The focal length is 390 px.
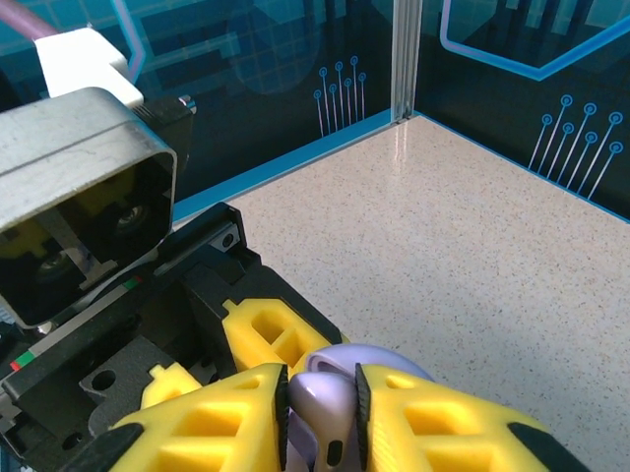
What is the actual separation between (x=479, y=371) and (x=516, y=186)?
355 mm

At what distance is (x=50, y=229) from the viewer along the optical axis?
73 mm

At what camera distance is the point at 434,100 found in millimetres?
827

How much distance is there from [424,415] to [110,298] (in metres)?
0.10

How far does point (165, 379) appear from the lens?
10.4 centimetres

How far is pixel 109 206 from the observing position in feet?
0.27

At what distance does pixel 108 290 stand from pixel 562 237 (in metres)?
0.61

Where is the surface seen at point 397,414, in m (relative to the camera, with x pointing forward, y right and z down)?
(0.066, 0.014, 0.030)

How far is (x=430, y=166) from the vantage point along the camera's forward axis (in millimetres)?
710

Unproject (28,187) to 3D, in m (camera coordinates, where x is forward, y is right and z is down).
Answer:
(0.065, -0.049, -0.009)

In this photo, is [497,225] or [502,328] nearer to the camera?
[502,328]

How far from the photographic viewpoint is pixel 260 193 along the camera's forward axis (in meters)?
0.70

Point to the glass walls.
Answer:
(512,88)

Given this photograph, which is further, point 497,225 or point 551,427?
point 497,225

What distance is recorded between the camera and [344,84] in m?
0.79

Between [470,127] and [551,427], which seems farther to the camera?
[470,127]

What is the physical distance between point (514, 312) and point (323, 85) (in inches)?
21.33

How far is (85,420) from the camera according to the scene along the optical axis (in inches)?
4.73
